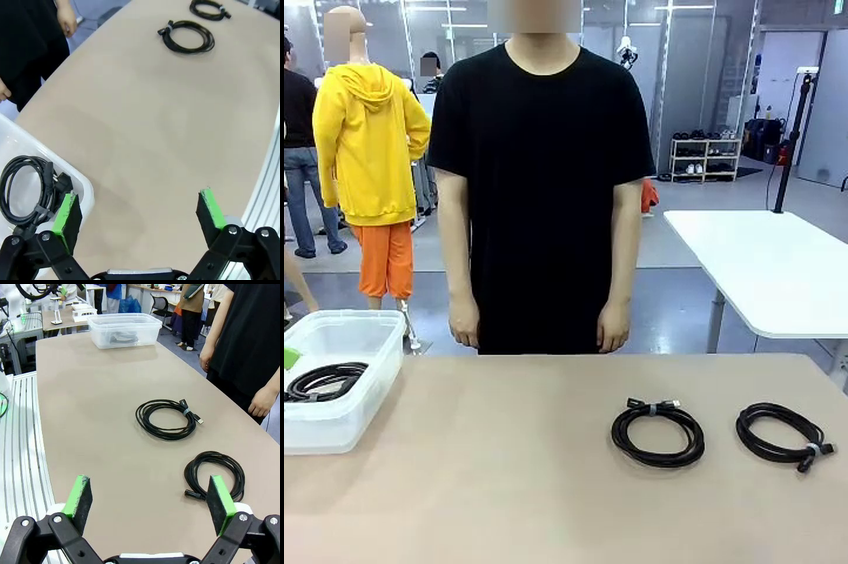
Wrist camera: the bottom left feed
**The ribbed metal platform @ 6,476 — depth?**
Estimated at 54.2 centimetres.

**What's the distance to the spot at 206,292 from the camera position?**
Depth: 287.8 centimetres.

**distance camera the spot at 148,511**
Close to 36.7 centimetres.

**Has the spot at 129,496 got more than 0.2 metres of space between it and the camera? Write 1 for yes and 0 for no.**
1

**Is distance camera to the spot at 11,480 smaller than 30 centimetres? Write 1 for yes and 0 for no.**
0

